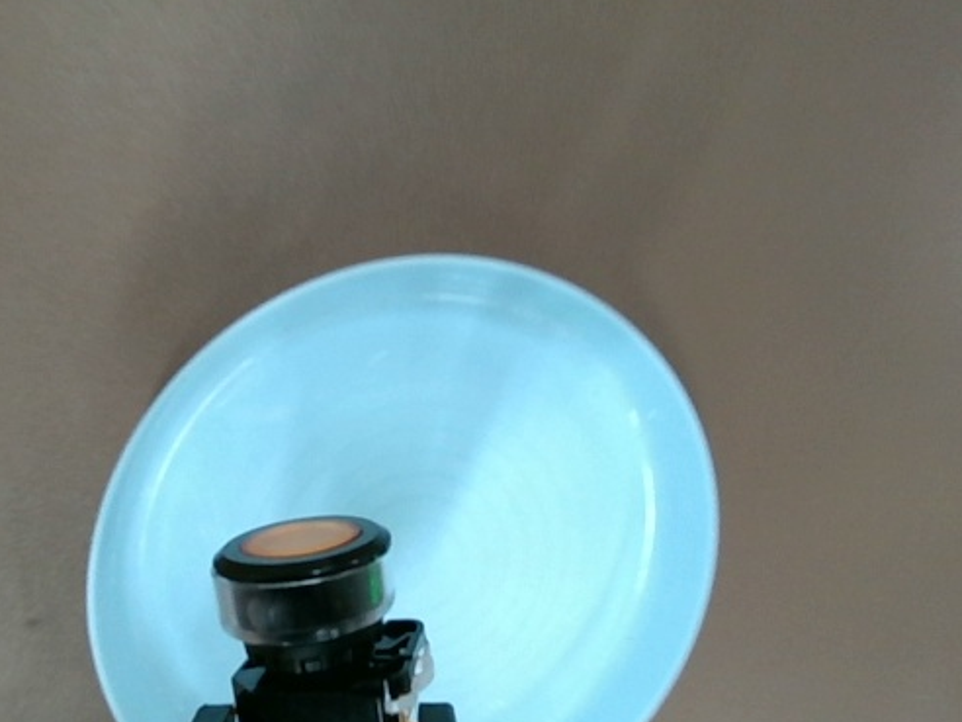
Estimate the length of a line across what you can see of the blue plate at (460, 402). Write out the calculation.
Real size ~ 17.7 cm
Opposite edges: (107, 497), (716, 548)
Size in pixels = sqrt((716 - 107)**2 + (548 - 497)**2) = 611 px
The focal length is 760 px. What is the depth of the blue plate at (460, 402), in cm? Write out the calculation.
Depth = focal length * real size / size in pixels = 760 * 17.7 / 611 = 22.0 cm
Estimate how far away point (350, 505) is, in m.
0.220
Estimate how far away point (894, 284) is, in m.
0.246
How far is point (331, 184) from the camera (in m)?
0.198
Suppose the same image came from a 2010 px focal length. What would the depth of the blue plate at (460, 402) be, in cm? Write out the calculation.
Depth = focal length * real size / size in pixels = 2010 * 17.7 / 611 = 58.2 cm
